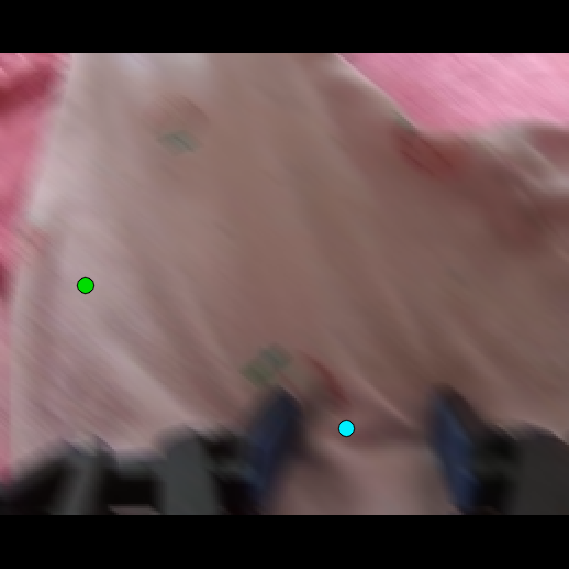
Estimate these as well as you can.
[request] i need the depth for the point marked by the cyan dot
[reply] Close to 5.5 in.
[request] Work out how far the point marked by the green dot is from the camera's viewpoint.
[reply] About 6.9 in from the camera.
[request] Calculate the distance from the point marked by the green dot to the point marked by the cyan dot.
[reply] Straight line: 3.7 in.
